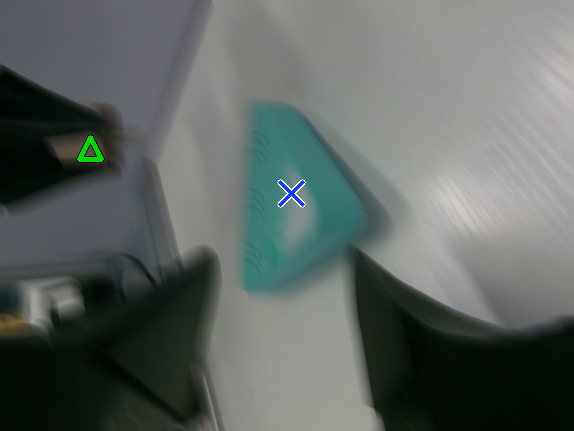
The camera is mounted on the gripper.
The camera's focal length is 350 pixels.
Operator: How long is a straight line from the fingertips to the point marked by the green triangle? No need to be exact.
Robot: about 195 millimeters
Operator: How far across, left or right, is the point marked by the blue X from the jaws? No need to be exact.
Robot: right 3 millimeters
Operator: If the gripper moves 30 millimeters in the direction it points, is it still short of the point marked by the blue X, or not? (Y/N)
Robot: Y
